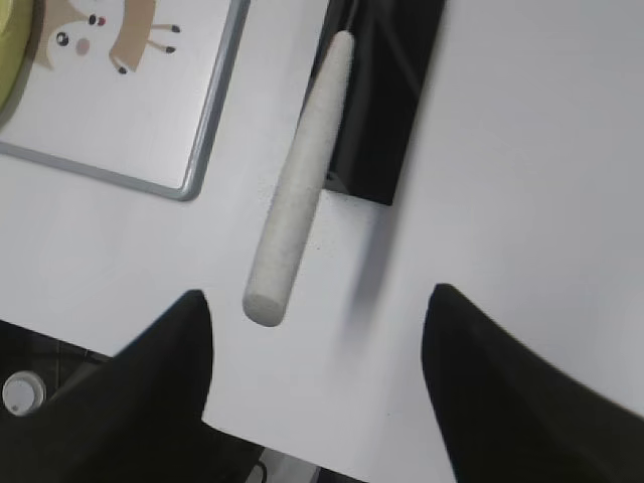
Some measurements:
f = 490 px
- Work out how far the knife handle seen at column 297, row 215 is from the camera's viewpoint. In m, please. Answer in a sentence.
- Looking through the camera, the knife handle seen at column 297, row 215 is about 0.200 m away.
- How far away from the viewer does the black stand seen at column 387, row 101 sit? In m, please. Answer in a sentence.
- The camera is separated from the black stand seen at column 387, row 101 by 0.339 m.
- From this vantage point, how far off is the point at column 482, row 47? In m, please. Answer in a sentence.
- Relative to the camera, the point at column 482, row 47 sits at a depth of 0.340 m.
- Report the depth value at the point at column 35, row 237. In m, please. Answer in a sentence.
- The camera sees the point at column 35, row 237 at a depth of 0.370 m.
